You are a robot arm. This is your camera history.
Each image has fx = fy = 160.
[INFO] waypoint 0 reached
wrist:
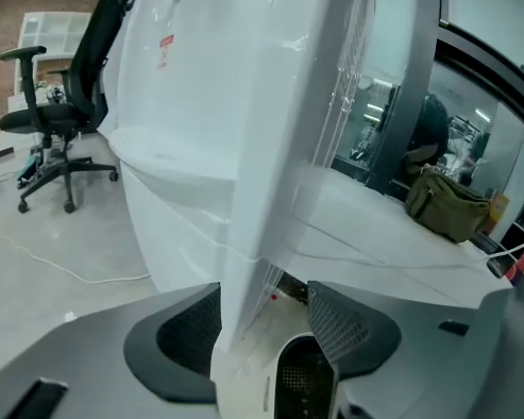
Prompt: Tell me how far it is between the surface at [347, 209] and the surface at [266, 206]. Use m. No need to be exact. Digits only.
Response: 0.31

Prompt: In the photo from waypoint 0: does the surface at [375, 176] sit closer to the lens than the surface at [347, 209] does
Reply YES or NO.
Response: NO

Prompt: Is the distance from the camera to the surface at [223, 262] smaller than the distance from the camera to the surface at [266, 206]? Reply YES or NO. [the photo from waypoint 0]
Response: NO

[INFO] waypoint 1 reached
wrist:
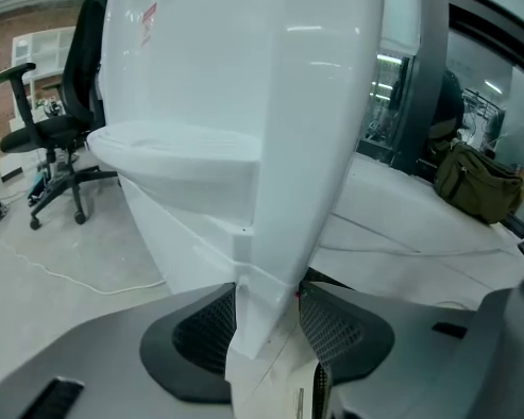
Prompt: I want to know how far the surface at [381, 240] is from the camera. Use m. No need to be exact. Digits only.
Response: 0.30

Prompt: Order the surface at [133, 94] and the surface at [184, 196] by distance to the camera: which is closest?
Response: surface at [184, 196]

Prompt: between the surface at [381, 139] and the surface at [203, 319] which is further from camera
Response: surface at [381, 139]

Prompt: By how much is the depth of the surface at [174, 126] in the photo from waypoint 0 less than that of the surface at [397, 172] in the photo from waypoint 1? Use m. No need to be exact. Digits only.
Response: 0.22

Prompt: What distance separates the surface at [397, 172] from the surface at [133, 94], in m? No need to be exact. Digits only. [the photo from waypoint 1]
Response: 0.59

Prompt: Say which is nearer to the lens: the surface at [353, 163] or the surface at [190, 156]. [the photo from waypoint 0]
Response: surface at [190, 156]

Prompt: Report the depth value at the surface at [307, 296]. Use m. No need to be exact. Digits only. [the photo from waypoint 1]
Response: 0.10

